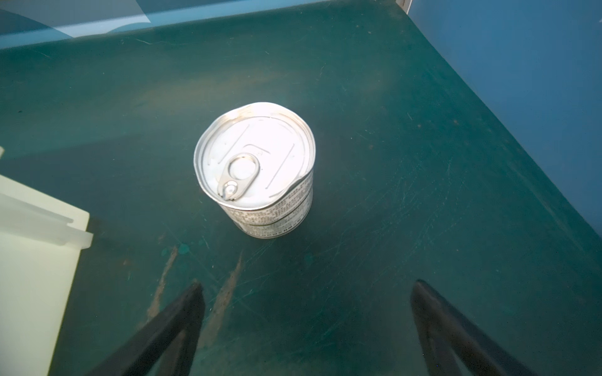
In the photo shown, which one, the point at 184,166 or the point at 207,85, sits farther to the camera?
the point at 207,85

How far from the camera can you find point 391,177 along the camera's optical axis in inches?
7.76

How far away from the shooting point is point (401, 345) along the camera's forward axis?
13.8cm

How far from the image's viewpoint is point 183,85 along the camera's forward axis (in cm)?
26.2

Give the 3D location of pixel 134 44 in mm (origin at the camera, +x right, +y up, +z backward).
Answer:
(-243, 178, -306)

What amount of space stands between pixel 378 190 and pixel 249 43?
10.44 inches

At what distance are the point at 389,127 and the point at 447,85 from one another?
0.104 meters

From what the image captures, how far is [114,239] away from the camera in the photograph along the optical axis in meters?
0.172

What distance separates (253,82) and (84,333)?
0.255m

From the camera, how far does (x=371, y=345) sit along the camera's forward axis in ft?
0.451

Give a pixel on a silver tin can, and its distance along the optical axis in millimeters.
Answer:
(256, 169), 134 millimeters

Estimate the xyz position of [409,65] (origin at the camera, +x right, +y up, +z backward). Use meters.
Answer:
(0.140, 0.136, -0.276)

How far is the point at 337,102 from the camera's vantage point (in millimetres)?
245

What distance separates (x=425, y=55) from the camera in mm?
284

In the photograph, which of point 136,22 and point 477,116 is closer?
point 477,116

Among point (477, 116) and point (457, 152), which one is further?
point (477, 116)

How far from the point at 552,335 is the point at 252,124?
0.242m

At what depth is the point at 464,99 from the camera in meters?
0.245
